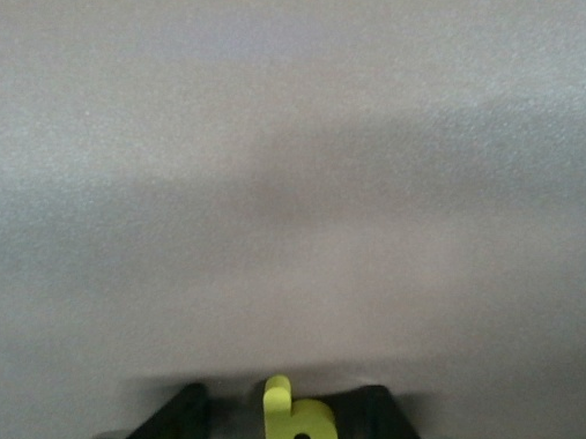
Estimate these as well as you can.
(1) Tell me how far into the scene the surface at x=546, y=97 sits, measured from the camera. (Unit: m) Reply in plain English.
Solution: The distance from the camera to the surface at x=546, y=97 is 0.130 m.
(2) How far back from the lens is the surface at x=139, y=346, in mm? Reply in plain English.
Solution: In camera coordinates, the surface at x=139, y=346 has a depth of 144 mm.
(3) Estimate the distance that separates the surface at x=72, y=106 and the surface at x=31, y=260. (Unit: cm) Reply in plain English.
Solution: The 3D distance between the surface at x=72, y=106 and the surface at x=31, y=260 comes to 4.9 cm.
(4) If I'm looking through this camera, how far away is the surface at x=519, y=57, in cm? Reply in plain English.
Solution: From where the picture was taken, the surface at x=519, y=57 is about 12.9 cm away.
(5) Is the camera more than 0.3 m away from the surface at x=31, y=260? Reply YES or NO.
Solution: NO.
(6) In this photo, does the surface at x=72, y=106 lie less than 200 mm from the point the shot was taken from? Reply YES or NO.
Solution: YES.
